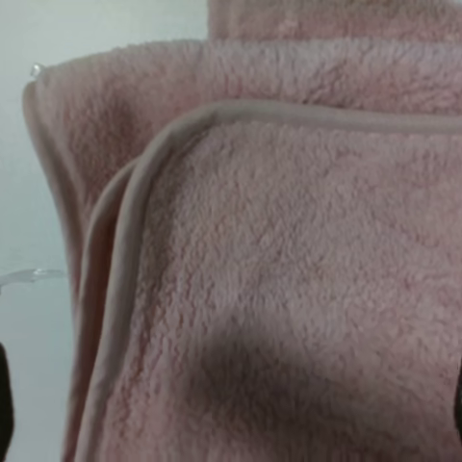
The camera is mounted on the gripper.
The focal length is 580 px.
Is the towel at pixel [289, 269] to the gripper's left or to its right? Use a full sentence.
The lateral correction needed for the towel at pixel [289, 269] is to the right.
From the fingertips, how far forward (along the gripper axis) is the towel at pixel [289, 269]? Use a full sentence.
Depth-wise, along the approach, the towel at pixel [289, 269] lies in front of the fingers by 2.1 inches.
